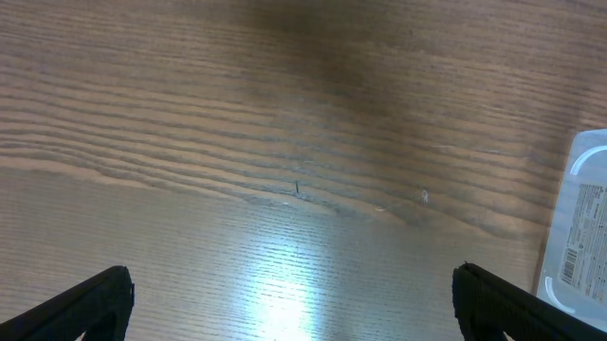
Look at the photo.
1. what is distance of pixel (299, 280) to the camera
27.1 centimetres.
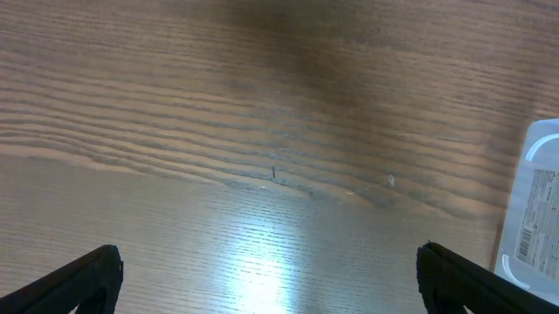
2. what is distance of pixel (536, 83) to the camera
25.0 centimetres.
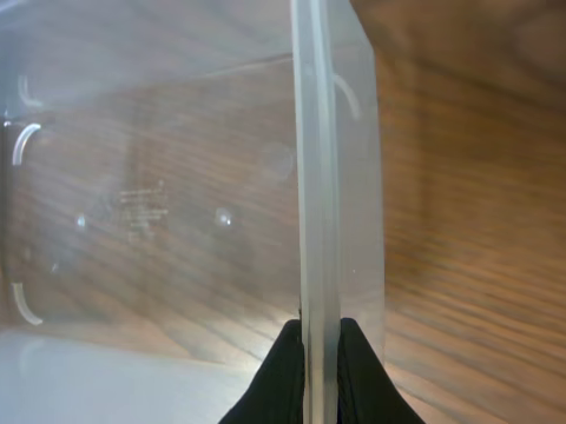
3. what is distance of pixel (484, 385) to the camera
20.2 centimetres.
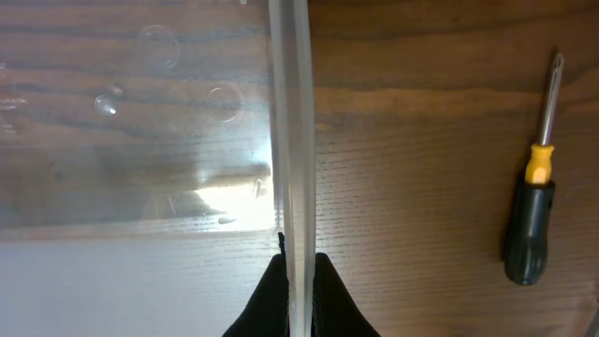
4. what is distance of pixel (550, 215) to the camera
20.5 centimetres.
